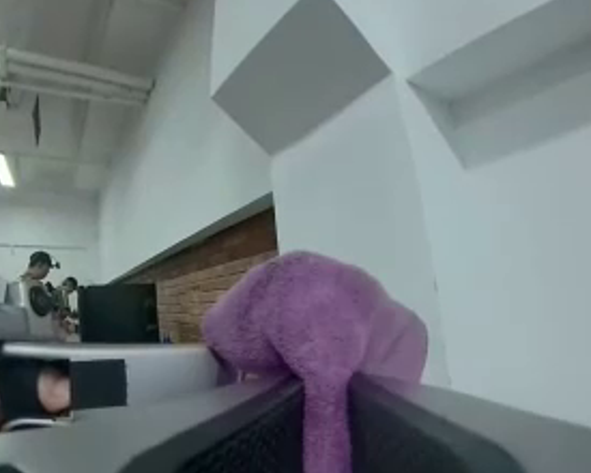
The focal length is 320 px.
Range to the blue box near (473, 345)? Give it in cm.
Not in this picture

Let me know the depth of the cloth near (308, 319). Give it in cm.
10.9 cm

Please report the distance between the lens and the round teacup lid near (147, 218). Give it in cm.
Round teacup lid not visible

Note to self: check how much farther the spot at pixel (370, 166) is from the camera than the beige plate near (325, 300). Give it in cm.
Not in the image

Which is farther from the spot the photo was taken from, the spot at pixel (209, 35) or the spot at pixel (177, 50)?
The spot at pixel (177, 50)

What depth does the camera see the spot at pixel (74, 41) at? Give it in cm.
221.5 cm

